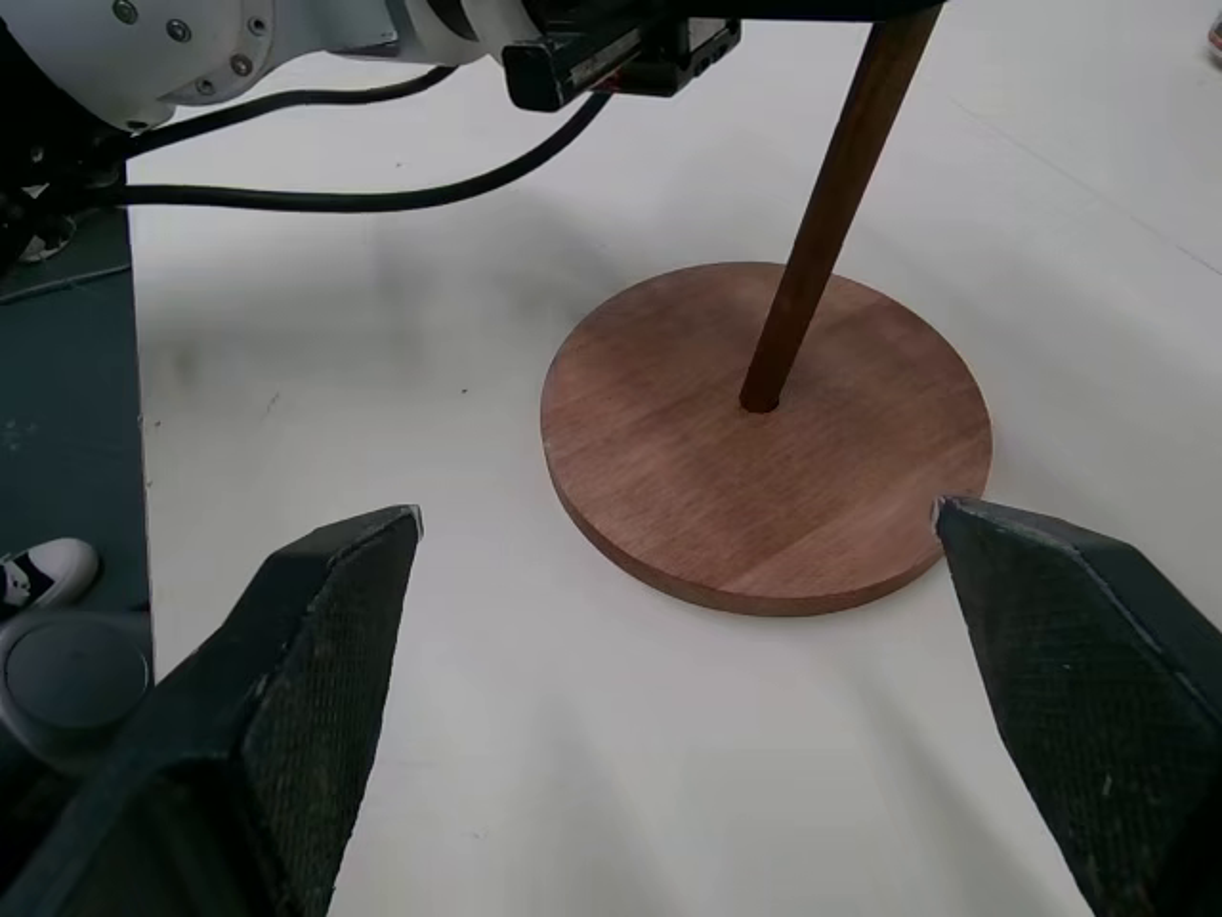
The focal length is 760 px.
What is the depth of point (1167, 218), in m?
0.322
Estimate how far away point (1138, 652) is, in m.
0.064
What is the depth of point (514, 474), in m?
0.242
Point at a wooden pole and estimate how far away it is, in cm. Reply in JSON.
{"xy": [898, 42], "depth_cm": 15.0}
